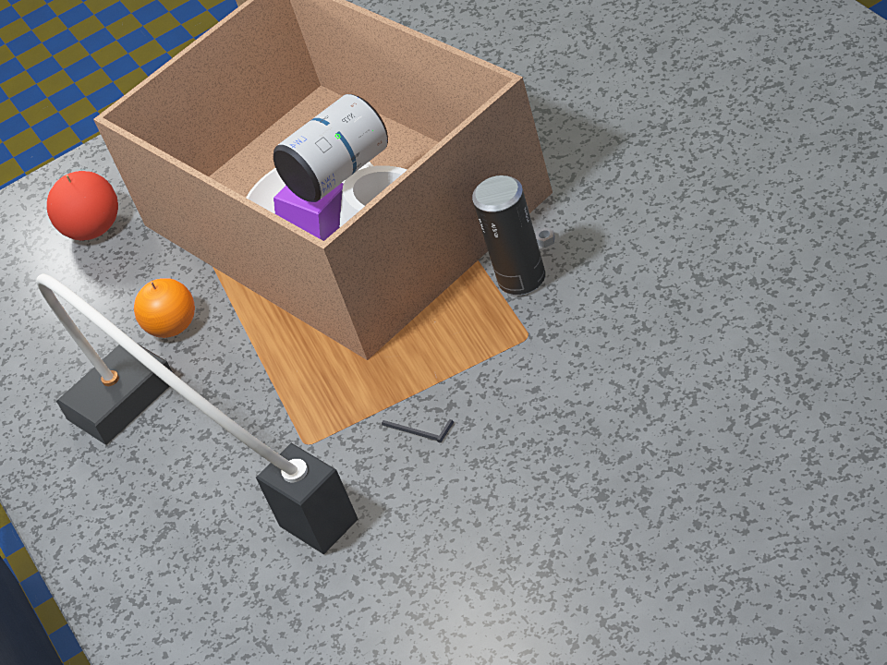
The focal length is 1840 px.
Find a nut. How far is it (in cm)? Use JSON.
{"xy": [547, 235], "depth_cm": 202.7}
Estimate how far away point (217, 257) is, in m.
2.091
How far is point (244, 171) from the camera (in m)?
2.227
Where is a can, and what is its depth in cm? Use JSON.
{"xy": [330, 148], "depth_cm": 195.8}
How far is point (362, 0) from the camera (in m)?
2.418
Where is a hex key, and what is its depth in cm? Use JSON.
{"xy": [420, 432], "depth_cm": 186.9}
